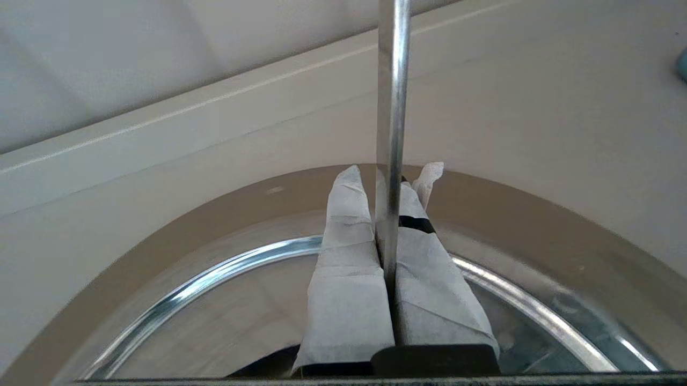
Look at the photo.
I need to know: is the spot at (x=584, y=83) over 10 cm from the camera?
1) Yes
2) No
-> 1) Yes
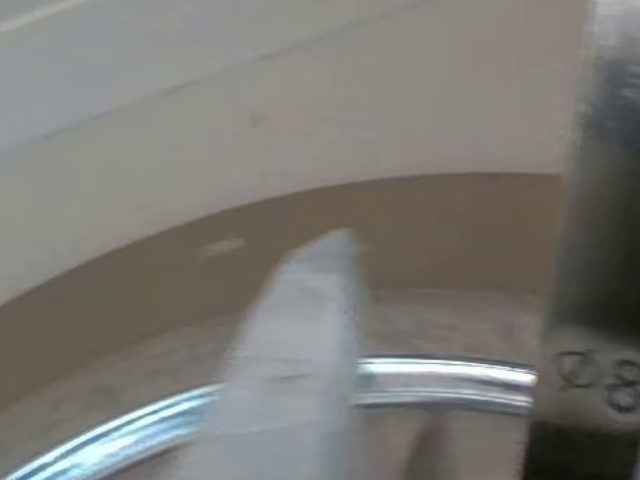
I need to know: is the spot at (x=509, y=370) over 30 cm from the camera?
1) No
2) Yes
-> 1) No
